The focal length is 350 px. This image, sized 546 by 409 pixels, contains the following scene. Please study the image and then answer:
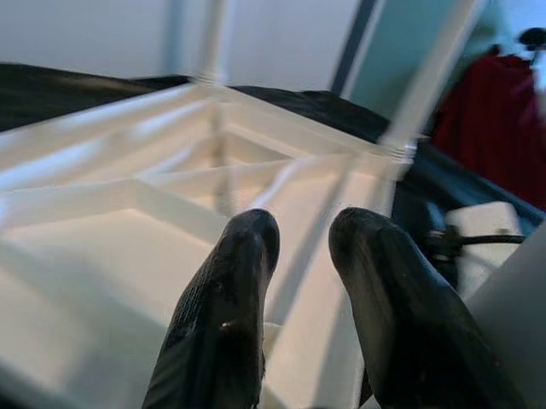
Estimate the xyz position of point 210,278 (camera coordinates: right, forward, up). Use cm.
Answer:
(-1.3, 6.7, -1.4)

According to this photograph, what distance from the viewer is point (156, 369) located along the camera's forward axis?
0.194 feet

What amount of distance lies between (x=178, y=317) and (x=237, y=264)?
15 millimetres

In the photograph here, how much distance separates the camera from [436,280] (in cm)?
6.6

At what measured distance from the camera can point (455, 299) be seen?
0.208 ft

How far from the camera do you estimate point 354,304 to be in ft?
0.274

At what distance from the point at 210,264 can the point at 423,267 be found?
0.141ft

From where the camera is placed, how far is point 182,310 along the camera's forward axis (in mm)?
65

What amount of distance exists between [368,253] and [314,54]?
866mm

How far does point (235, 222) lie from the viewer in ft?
0.306

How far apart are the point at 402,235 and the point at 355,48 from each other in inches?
36.68

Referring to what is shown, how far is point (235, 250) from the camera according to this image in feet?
0.245

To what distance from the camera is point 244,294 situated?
6.4cm

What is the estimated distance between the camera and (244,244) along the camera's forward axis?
0.077 m

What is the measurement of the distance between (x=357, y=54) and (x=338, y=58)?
0.194 feet

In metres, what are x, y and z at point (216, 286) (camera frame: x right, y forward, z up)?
(-0.011, 0.065, -0.015)

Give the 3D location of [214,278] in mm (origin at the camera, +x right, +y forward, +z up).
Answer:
(-12, 67, -14)
